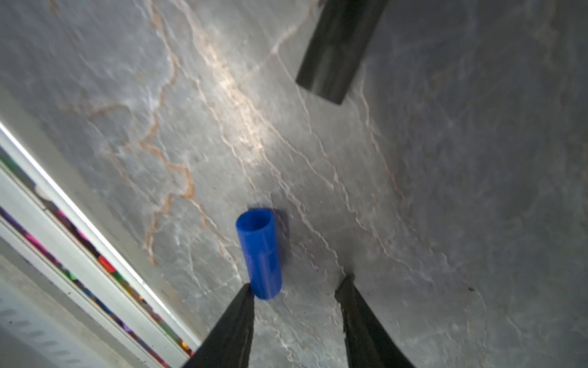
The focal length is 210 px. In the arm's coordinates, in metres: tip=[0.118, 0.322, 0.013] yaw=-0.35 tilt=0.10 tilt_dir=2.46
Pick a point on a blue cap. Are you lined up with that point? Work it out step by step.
Blue cap: at (259, 251)
Spot straight below the gripper: (296, 286)
Error right in the image ≈ -0.013 m
Error up in the image ≈ 0.029 m
Image right, in the arm's axes = (cos(yaw), sin(yaw)) = (cos(-0.35), sin(-0.35)) = (0.939, -0.343)
Image up, in the arm's axes = (-sin(yaw), cos(yaw)) = (0.343, 0.939)
Move = error right × image right + error up × image up = -0.013 × (0.939, -0.343) + 0.029 × (0.343, 0.939) = (-0.002, 0.032) m
Goal = tip + move = (0.118, 0.322) + (-0.002, 0.032) = (0.116, 0.354) m
Length of the move = √((-0.002)² + 0.032²) = 0.032 m
Lined up (within 0.02 m)? 0.032 ≥ 0.02, so no
